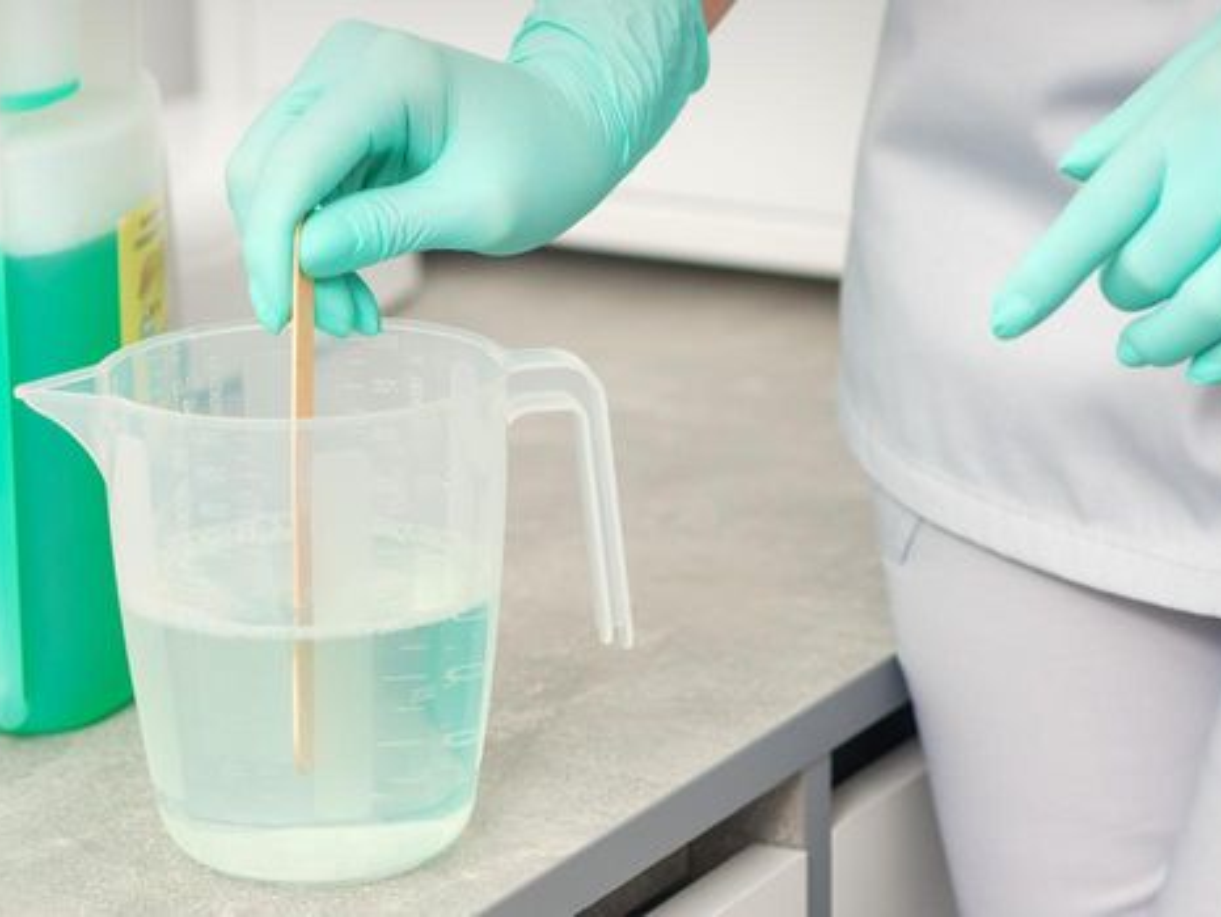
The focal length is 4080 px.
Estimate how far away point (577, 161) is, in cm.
116.6
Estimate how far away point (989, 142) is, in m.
1.201
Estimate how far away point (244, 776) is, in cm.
110.0
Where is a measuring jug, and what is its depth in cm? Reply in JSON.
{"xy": [378, 572], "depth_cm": 108.8}
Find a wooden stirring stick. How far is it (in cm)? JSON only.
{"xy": [300, 517], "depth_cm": 106.1}
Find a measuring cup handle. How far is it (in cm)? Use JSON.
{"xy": [593, 470], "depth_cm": 113.9}
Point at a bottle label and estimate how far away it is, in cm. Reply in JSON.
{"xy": [142, 271], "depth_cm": 120.4}
